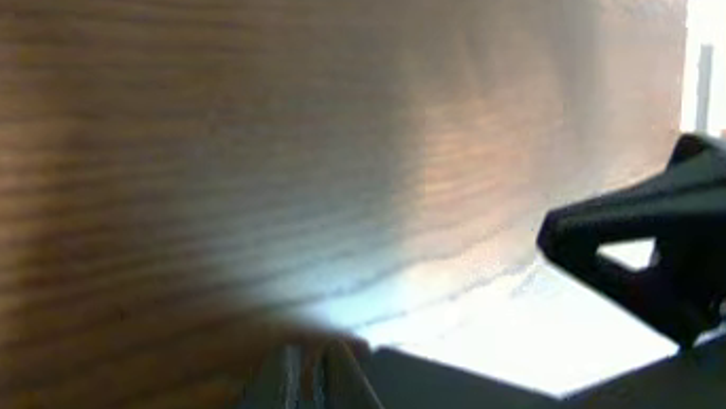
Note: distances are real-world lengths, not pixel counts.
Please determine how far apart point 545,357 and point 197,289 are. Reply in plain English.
roughly 372 millimetres

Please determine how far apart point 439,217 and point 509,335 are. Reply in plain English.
roughly 142 millimetres

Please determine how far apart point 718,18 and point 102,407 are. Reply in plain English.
roughly 1072 millimetres

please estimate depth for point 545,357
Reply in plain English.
Roughly 534 millimetres.

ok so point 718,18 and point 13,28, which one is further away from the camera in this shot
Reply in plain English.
That's point 718,18.

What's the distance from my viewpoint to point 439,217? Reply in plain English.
About 359 millimetres from the camera.

